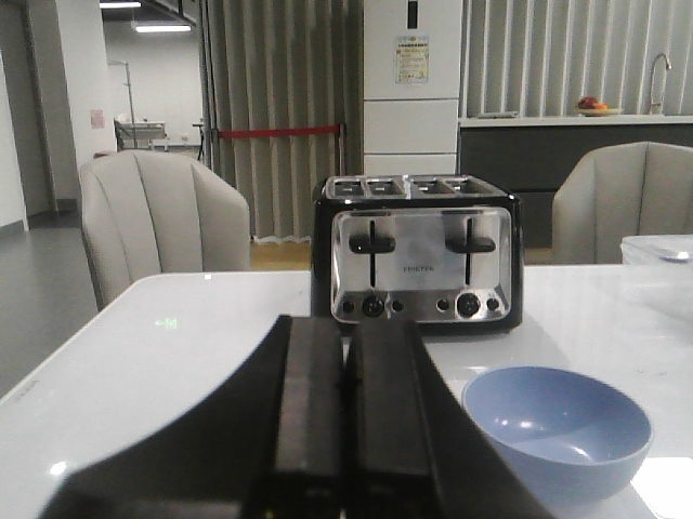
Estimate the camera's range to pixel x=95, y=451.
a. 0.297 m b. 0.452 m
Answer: b
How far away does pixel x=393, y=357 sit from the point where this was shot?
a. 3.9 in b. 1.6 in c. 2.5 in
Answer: a
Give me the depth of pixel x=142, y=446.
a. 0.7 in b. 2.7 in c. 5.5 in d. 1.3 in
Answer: b
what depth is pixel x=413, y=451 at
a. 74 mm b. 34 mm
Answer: a
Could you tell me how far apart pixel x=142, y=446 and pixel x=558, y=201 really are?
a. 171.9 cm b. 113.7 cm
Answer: a
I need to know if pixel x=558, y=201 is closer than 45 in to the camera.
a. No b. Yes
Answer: a
